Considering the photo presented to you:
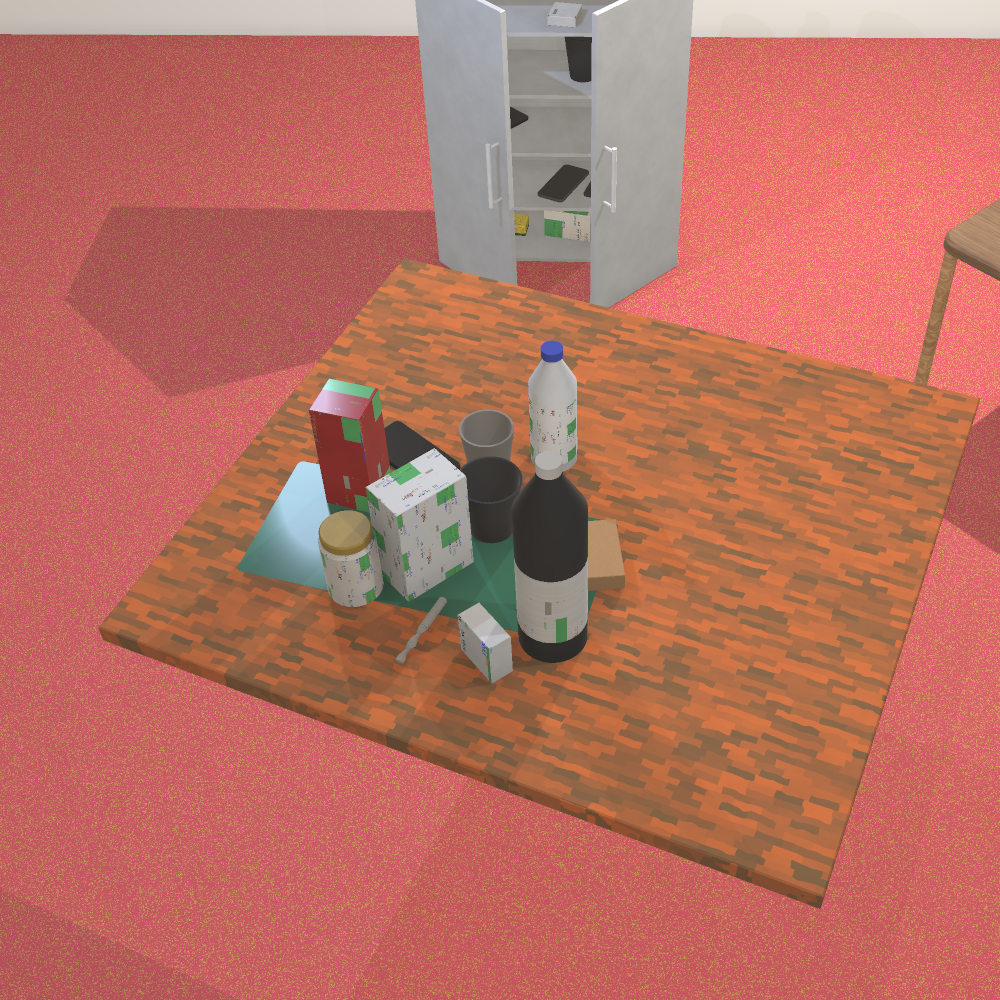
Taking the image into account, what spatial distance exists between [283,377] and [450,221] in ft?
1.905

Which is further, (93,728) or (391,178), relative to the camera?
(391,178)

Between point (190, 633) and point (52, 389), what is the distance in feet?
5.498

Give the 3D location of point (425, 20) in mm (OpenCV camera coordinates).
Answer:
(-166, -1068, 2993)

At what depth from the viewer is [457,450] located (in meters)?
1.949

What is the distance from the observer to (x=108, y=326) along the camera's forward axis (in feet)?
11.048

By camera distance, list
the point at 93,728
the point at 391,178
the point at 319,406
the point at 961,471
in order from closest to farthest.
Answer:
the point at 319,406 → the point at 93,728 → the point at 961,471 → the point at 391,178

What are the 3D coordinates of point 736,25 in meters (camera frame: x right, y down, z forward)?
(0.743, -1.491, 4.224)

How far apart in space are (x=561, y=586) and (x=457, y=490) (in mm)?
203

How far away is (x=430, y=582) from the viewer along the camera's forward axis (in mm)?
1760

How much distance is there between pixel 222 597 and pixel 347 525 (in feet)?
0.703

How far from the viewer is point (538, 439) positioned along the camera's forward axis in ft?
6.142

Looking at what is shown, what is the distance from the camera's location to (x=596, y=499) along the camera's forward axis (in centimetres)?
186.9

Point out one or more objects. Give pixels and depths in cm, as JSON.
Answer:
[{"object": "cup", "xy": [491, 487], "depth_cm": 183.5}, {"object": "box", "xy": [485, 642], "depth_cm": 161.5}]

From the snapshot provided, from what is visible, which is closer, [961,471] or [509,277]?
[961,471]

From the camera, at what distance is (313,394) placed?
2.048 metres

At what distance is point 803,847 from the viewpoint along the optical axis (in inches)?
58.52

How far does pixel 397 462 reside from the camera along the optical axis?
6.316 ft
